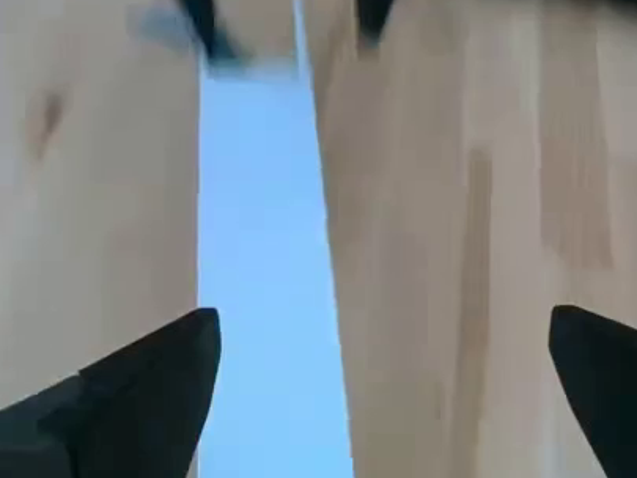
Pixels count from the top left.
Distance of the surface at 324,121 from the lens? 0.292 m
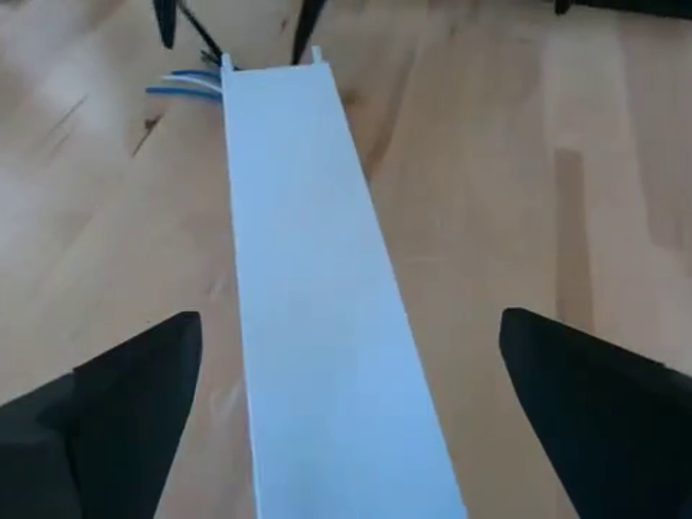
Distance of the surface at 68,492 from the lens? 0.058 m
